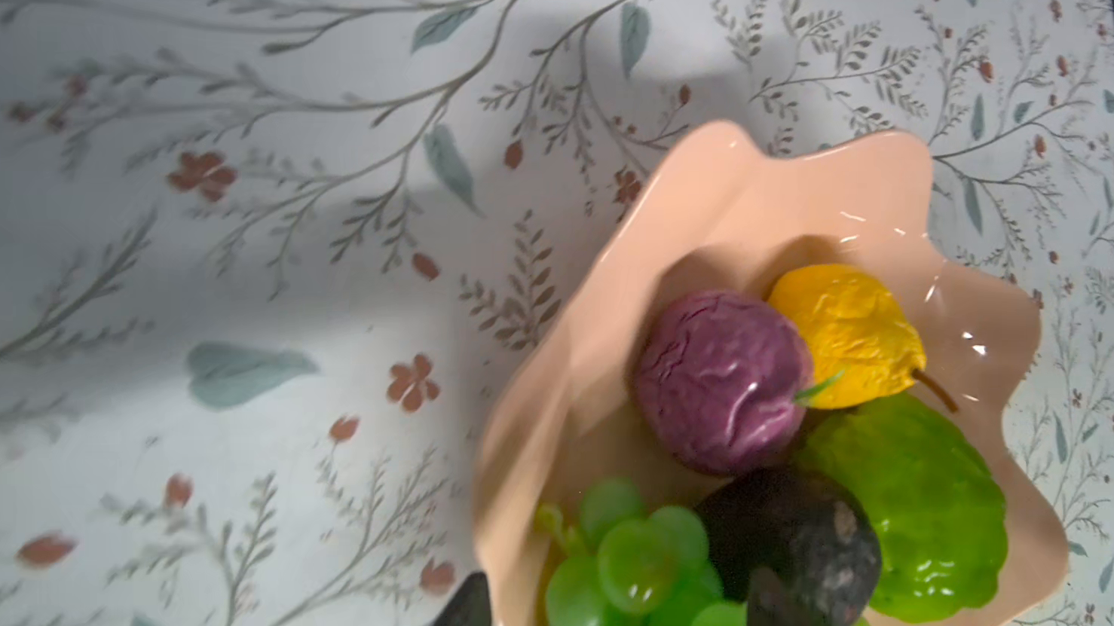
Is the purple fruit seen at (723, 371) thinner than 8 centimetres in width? Yes
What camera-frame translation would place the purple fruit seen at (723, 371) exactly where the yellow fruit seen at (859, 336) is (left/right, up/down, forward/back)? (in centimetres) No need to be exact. 5 centimetres to the right, 1 centimetre up and 2 centimetres forward
